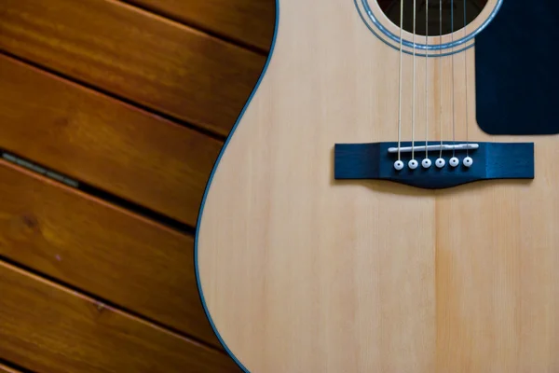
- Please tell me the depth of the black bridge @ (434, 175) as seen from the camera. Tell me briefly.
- The camera is 70.5 centimetres from the black bridge @ (434, 175).
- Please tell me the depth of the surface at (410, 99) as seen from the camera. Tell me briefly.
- The camera is 71.9 centimetres from the surface at (410, 99).
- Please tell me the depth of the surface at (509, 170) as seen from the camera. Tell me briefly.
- The camera is 69.7 centimetres from the surface at (509, 170).
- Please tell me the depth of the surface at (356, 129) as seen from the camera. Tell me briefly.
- The camera is 72.1 centimetres from the surface at (356, 129).
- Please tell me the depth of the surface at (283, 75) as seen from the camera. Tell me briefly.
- The camera is 73.4 centimetres from the surface at (283, 75).
